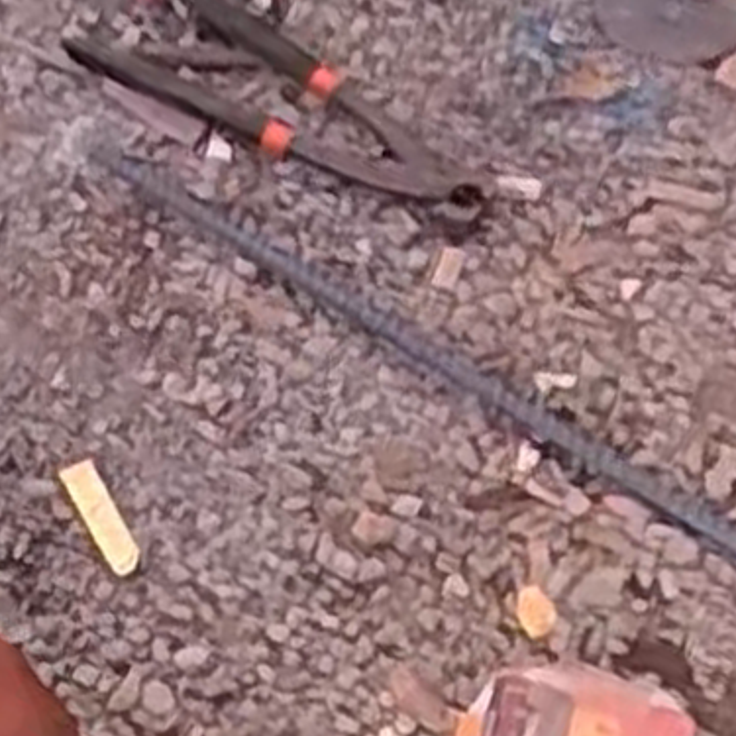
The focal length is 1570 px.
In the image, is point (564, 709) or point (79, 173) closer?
point (564, 709)

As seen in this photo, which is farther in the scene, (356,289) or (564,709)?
(356,289)

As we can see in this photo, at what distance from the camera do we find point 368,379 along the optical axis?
2.284ft

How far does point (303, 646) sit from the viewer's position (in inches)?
25.38

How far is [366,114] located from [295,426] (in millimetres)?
164

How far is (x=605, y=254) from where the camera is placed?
73.2 centimetres

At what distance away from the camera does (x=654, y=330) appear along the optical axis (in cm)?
71.8

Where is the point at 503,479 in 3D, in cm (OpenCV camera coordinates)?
(5.8, 4.8, 68.0)

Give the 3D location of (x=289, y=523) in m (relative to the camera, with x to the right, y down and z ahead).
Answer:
(-0.033, 0.066, 0.668)

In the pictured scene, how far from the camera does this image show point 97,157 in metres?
0.741

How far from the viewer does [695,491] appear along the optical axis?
677 millimetres

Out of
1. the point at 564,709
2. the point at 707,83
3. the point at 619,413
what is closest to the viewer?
the point at 564,709

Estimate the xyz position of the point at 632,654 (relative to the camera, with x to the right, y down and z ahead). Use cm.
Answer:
(10.7, 11.7, 64.8)

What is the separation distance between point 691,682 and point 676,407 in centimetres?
12.2

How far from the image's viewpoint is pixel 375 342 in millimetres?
702

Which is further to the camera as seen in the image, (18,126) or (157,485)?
(18,126)

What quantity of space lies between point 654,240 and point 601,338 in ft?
0.186

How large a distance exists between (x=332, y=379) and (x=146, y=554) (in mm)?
113

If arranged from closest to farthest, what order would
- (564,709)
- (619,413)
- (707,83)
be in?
(564,709), (619,413), (707,83)

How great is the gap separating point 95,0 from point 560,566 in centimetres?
36.1

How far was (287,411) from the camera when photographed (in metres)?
0.689

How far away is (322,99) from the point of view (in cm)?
75.6

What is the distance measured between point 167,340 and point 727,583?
262 millimetres
